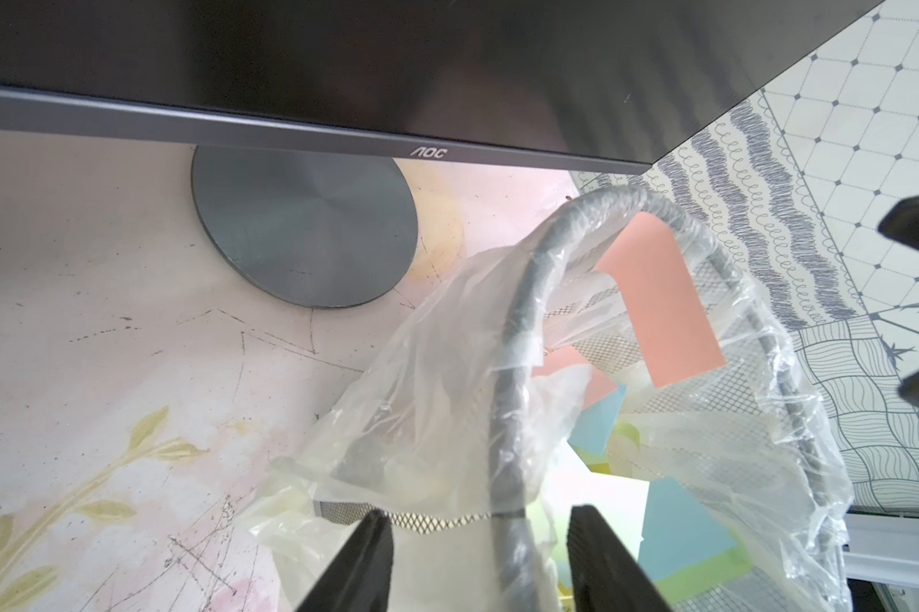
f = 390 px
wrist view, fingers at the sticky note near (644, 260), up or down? Up.
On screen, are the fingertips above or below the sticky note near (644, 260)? Below.
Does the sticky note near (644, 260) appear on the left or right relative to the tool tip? Right.
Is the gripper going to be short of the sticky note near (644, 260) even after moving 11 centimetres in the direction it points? Yes.
